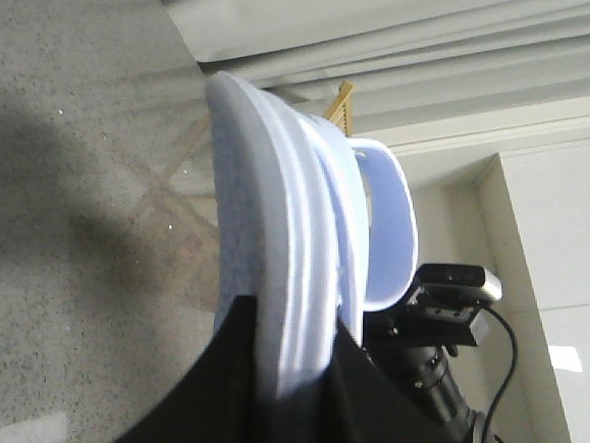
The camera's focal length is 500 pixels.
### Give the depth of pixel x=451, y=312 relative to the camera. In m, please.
0.374 metres

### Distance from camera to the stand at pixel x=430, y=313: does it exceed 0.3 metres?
Yes

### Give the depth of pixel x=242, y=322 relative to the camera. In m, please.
0.100 metres

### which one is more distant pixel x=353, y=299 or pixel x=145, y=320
Pixel x=145, y=320

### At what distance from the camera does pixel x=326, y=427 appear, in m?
0.086 metres

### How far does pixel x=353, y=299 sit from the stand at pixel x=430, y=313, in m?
0.265 metres

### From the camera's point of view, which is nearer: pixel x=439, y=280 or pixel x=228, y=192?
Pixel x=228, y=192

